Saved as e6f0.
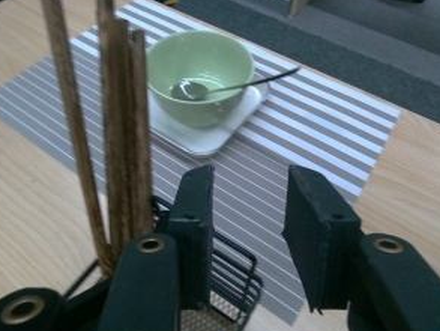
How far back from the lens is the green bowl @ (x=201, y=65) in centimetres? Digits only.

40.6

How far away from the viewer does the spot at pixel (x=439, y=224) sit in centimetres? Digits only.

32.2

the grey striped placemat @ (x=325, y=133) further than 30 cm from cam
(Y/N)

Y.

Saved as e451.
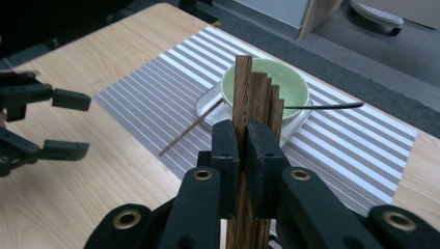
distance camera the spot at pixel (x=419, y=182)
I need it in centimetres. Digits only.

30.2

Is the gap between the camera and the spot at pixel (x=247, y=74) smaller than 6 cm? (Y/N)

N.

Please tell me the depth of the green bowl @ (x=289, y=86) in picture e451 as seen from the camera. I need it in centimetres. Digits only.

33.9

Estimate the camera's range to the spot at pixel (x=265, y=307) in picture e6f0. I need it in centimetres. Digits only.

27.9

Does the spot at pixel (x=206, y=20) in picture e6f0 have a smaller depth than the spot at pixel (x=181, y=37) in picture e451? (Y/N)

N.

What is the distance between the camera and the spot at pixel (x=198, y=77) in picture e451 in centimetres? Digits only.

42.0

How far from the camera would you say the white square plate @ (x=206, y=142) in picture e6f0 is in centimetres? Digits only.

37.5

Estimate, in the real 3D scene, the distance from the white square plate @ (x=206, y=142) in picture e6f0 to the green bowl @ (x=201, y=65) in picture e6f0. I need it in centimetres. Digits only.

10.2

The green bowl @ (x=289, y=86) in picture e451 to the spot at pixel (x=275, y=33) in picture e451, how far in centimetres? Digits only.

137.4

